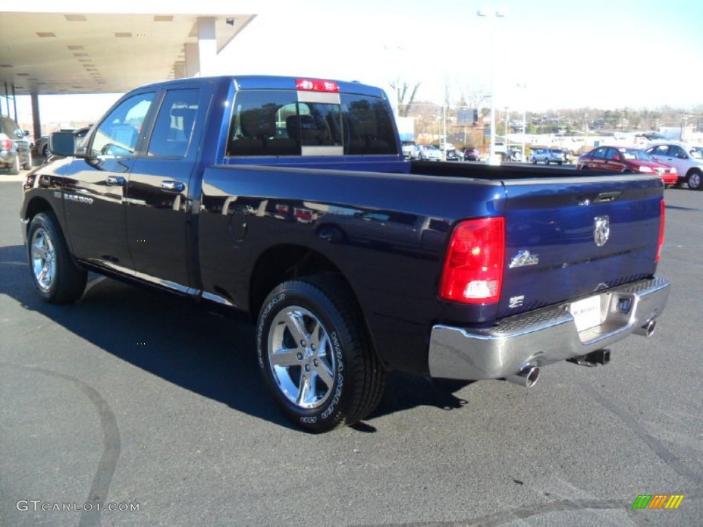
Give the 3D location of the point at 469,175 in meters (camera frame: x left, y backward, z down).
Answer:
(-0.94, -5.71, -0.71)

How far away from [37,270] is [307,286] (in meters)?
3.97

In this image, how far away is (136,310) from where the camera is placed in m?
6.59

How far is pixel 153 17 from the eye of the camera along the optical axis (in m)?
21.5

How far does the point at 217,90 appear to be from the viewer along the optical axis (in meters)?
4.79

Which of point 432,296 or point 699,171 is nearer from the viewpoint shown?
point 432,296

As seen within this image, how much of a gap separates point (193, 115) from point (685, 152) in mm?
26739

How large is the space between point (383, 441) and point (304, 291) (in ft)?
3.09

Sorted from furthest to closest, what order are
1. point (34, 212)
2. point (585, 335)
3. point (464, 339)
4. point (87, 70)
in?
point (87, 70) → point (34, 212) → point (585, 335) → point (464, 339)

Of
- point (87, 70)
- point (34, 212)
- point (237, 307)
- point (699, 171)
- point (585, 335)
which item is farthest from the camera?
point (87, 70)

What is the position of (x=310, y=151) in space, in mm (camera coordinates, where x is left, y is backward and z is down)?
(304, -5297, -835)

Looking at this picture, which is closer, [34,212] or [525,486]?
[525,486]

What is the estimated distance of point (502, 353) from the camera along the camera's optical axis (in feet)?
10.7

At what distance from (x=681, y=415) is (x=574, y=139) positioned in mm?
80404

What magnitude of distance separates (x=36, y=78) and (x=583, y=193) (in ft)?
155

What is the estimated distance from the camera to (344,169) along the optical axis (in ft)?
17.7

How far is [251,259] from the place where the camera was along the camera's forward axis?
168 inches

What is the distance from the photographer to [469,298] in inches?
128

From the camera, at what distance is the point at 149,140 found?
17.3ft

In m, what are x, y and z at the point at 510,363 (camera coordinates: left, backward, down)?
(-0.74, -3.32, 0.47)

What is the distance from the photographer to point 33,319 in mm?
6223

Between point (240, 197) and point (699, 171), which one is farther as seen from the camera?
point (699, 171)

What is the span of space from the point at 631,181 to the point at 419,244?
60.4 inches
